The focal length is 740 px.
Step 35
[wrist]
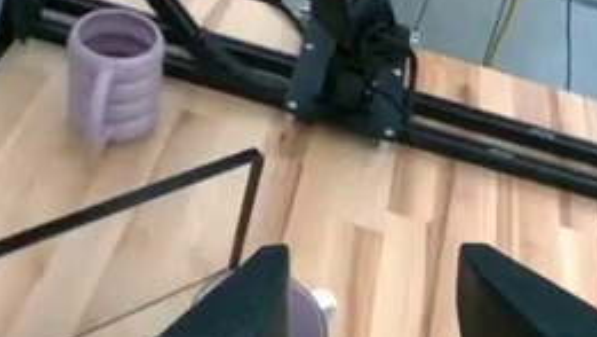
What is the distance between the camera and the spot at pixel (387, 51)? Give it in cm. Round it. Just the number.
74

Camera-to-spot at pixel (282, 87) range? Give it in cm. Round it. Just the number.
82

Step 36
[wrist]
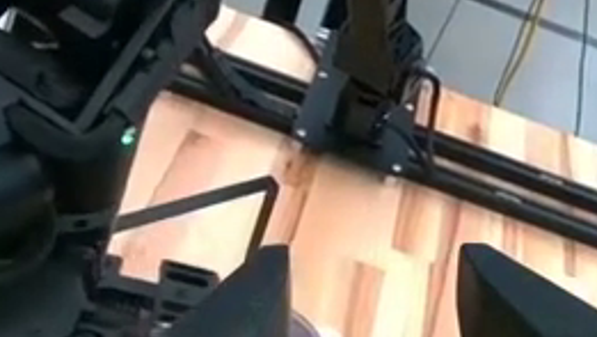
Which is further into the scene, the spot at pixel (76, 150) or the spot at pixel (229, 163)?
spot at pixel (229, 163)

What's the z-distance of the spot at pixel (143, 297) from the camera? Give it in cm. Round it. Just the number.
38

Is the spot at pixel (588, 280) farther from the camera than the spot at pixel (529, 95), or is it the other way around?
spot at pixel (529, 95)

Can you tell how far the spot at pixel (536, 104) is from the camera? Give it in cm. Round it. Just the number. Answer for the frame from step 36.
258

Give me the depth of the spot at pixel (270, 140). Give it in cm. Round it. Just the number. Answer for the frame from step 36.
80

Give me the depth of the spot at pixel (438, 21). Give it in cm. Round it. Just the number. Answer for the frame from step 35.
267

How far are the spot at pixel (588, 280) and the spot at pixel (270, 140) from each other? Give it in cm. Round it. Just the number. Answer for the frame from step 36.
37

